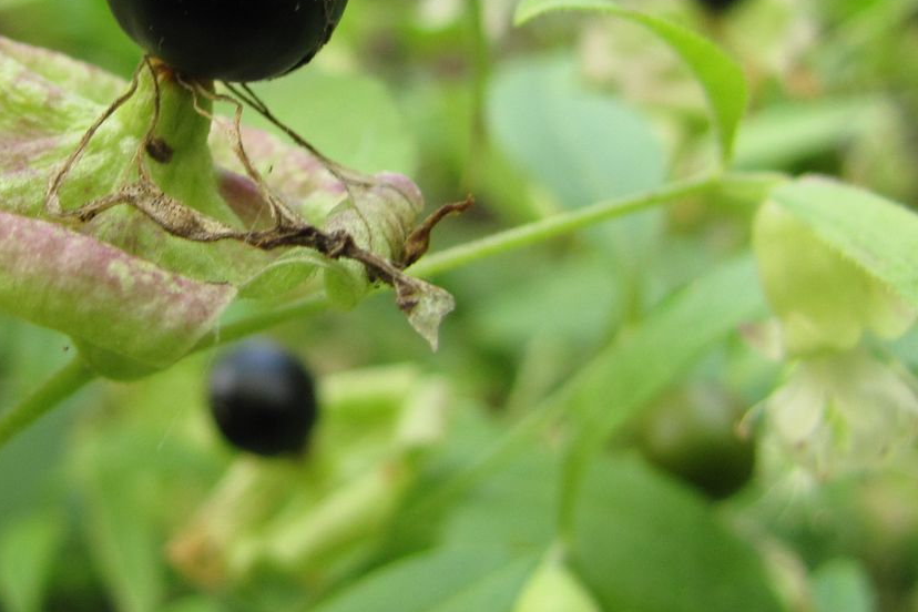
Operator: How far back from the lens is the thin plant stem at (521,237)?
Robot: It's about 0.072 m away.
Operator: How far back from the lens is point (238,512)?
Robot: It's about 0.115 m away.
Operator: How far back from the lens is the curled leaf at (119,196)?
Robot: It's about 0.065 m away.
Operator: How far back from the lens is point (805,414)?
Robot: It's about 0.085 m away.
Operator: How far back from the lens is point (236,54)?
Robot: It's about 0.067 m away.
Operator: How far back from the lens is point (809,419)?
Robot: It's about 0.085 m away.
